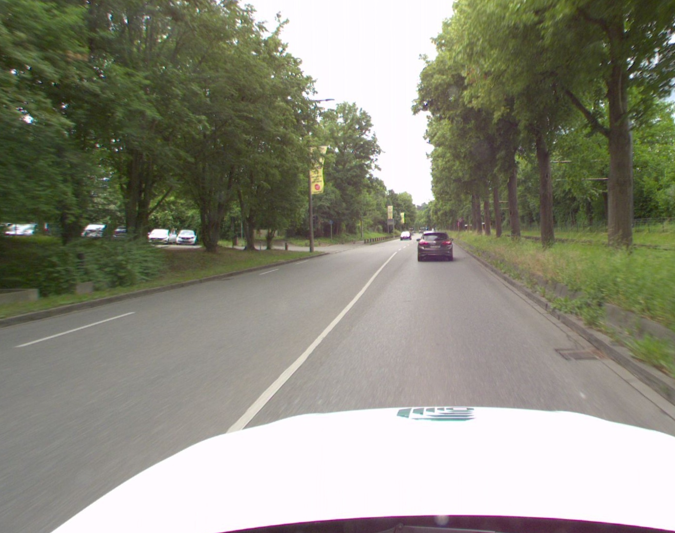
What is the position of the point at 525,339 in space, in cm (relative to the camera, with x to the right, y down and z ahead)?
(259, 100, 621)

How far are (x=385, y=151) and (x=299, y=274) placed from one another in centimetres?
4589

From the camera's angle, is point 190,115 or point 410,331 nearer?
point 410,331

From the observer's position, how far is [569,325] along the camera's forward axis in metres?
6.99

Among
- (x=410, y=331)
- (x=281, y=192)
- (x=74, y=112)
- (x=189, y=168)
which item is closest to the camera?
(x=410, y=331)

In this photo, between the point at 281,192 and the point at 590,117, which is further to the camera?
the point at 281,192

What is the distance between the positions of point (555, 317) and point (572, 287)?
97 cm

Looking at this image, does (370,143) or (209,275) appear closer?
(209,275)

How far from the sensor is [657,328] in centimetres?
491

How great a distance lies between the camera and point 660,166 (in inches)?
1455

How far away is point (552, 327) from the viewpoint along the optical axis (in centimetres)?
694

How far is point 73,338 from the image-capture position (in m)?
8.40

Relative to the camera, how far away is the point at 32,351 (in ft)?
25.1

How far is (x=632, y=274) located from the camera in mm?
6639

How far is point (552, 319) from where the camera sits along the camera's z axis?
7432 millimetres

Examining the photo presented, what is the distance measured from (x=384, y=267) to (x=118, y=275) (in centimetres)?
938

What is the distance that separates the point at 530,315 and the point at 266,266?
16.7 meters

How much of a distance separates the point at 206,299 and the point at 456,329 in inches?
281

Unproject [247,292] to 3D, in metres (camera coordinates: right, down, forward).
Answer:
(-2.21, 0.64, 13.27)

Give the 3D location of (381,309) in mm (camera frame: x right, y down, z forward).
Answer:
(933, 830, 9320)

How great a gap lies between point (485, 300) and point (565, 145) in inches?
443

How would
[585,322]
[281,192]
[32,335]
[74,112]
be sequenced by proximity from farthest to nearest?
1. [281,192]
2. [74,112]
3. [32,335]
4. [585,322]

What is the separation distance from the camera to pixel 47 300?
12.9 metres
